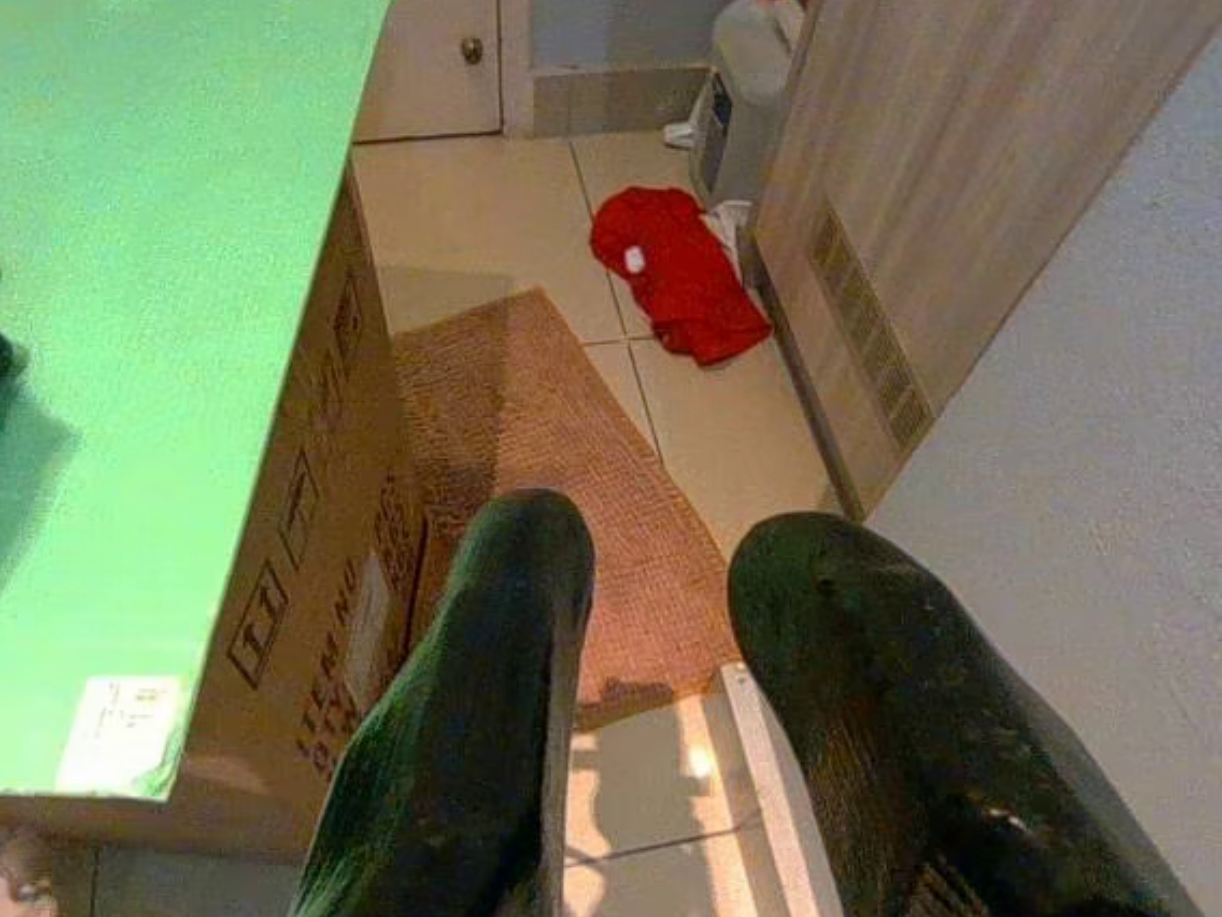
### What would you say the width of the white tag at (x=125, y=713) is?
about 23 millimeters

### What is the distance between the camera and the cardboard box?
about 298 millimeters

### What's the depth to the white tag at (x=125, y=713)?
about 212 millimeters

